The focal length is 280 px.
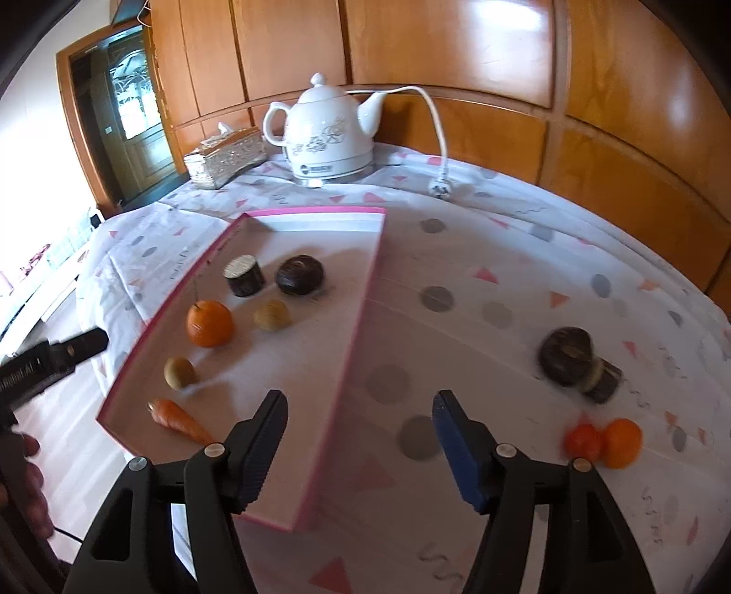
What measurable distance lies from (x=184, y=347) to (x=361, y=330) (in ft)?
0.528

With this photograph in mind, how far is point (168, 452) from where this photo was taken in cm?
15.5

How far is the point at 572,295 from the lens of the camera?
0.233 m

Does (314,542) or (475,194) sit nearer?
(314,542)

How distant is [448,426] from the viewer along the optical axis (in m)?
0.091

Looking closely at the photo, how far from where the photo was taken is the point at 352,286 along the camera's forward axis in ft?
0.819

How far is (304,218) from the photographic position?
12.43 inches

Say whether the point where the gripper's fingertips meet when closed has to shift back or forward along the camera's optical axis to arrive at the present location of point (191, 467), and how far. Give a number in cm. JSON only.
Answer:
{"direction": "back", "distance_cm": 6.8}

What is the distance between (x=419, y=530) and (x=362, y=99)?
0.610 metres

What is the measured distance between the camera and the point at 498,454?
69 mm

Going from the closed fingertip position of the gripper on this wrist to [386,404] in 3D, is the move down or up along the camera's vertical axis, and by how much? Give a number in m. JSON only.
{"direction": "down", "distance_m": 0.020}

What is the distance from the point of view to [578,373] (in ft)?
0.520

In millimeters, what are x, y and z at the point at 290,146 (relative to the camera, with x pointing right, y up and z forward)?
(-114, 284, 394)

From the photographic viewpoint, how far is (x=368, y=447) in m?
0.160

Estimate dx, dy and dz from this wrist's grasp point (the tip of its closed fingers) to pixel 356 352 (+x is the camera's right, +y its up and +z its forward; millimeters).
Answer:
(-3, 11, 76)

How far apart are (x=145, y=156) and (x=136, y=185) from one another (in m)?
0.437

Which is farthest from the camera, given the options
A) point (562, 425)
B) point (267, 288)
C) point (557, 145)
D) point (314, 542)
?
point (557, 145)

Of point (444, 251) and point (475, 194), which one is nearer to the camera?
point (444, 251)

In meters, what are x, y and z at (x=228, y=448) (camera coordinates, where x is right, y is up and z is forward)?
(-0.040, -0.040, 0.073)

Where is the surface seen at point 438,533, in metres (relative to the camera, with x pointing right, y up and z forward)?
(0.045, -0.122, 0.120)

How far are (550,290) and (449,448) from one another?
0.772 feet

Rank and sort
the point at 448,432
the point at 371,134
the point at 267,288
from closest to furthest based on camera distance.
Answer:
the point at 448,432
the point at 267,288
the point at 371,134

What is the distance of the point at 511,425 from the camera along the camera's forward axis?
16.0 cm

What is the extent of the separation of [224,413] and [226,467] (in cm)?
12.6

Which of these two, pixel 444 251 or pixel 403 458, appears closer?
pixel 403 458

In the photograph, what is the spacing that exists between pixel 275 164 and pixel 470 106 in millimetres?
422

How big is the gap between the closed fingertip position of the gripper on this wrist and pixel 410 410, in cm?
6.0
